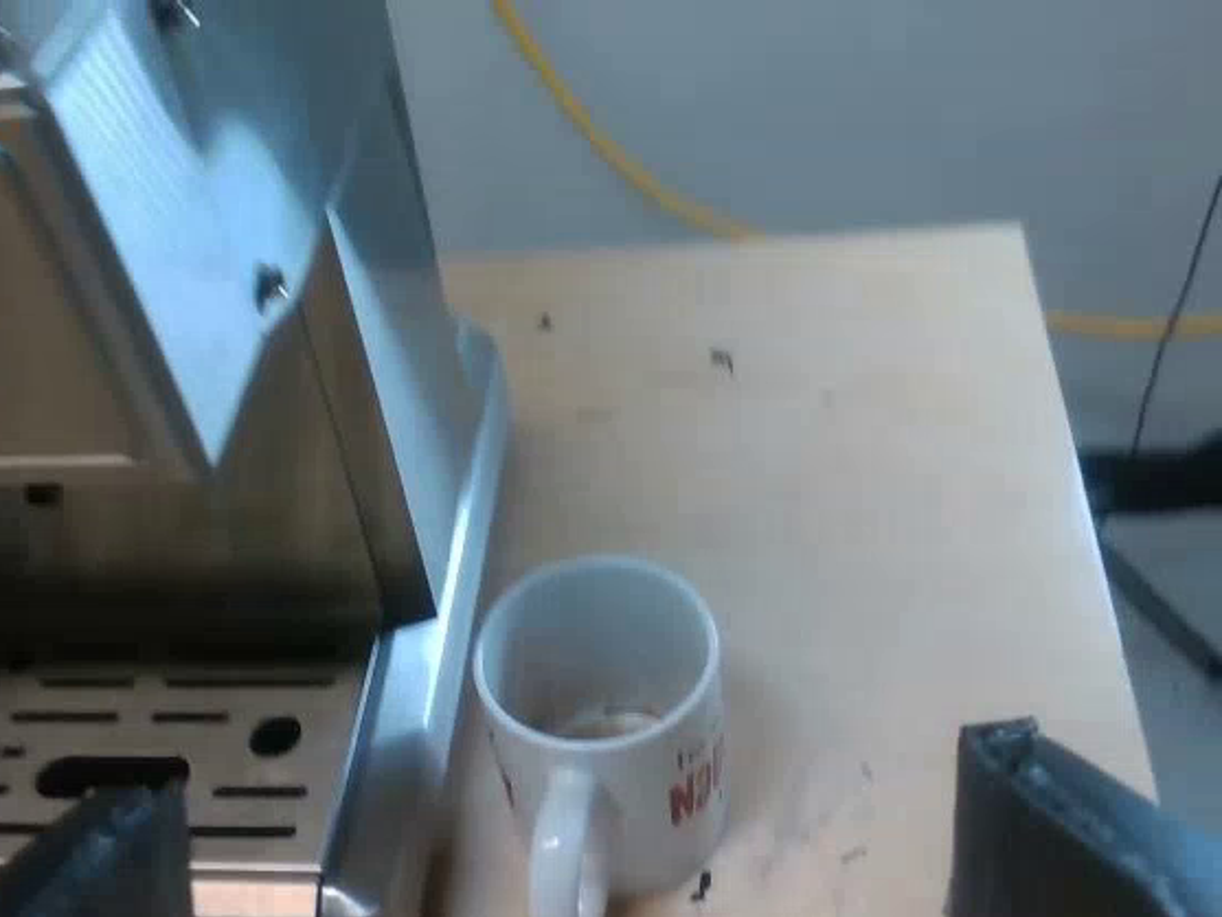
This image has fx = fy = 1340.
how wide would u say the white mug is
roughly 76 mm
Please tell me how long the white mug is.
roughly 121 mm
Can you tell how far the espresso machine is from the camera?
roughly 306 mm
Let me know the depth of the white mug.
roughly 485 mm
